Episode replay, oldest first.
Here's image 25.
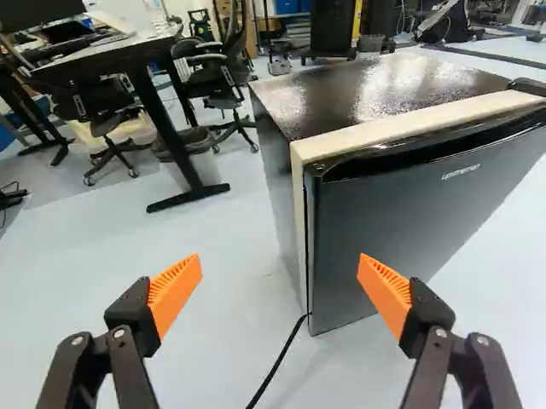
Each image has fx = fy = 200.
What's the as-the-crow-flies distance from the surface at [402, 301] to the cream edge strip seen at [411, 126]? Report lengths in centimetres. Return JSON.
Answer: {"answer_cm": 25.4}
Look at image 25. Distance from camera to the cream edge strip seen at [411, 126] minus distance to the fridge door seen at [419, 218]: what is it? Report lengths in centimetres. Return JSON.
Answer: {"answer_cm": -8.8}
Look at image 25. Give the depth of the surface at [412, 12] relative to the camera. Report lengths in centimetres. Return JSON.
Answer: {"answer_cm": 400.5}
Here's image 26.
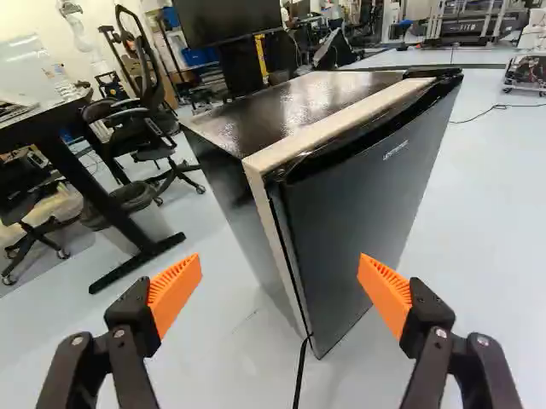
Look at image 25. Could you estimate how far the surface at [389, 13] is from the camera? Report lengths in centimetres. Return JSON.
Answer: {"answer_cm": 320.5}
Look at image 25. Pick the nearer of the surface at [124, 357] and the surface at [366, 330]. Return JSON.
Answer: {"answer": "surface at [124, 357]"}
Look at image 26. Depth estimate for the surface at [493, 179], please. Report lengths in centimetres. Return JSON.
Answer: {"answer_cm": 127.2}
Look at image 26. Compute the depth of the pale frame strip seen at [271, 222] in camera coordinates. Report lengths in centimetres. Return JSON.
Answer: {"answer_cm": 32.2}
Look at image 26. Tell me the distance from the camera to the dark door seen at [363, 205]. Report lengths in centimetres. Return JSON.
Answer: {"answer_cm": 36.5}
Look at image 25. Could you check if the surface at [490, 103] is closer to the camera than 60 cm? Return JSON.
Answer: {"answer": true}
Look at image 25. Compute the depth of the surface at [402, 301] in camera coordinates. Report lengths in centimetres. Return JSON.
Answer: {"answer_cm": 12.2}
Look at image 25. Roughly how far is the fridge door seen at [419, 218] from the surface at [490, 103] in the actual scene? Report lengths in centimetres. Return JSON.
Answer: {"answer_cm": 20.4}
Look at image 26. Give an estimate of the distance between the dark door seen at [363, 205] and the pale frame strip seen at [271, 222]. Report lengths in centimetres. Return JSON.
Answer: {"answer_cm": 17.1}
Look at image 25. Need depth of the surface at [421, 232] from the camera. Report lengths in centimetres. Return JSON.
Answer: {"answer_cm": 41.3}
